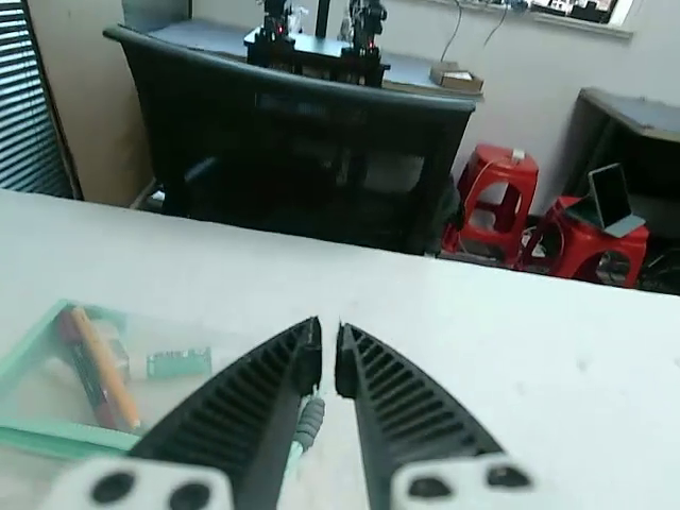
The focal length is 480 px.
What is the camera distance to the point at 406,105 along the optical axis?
576mm

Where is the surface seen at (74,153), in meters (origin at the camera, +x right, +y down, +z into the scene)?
(-0.620, -0.228, 1.076)

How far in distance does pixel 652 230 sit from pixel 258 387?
6.998ft

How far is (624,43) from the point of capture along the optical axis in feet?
5.83

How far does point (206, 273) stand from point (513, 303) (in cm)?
34.4

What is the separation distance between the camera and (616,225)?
1.50m

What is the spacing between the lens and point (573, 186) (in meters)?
2.03

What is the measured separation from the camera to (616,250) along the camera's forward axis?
1.51 m

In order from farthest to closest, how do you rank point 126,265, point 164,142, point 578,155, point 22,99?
point 578,155, point 22,99, point 164,142, point 126,265

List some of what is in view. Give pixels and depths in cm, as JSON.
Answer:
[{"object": "black chair", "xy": [298, 138], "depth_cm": 64.4}, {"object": "pouch", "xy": [64, 371], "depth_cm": 37.3}]

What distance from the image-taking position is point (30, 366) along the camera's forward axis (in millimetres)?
371

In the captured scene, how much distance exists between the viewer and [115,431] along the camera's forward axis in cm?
31.1

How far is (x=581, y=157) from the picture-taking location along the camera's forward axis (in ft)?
6.54

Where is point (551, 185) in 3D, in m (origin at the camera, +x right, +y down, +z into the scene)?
(0.874, -0.306, 2.099)

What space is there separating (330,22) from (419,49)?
49.3 cm

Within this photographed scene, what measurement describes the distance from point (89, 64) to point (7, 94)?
0.872 feet

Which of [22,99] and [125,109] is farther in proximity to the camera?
[125,109]

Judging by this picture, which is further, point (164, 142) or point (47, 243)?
point (164, 142)
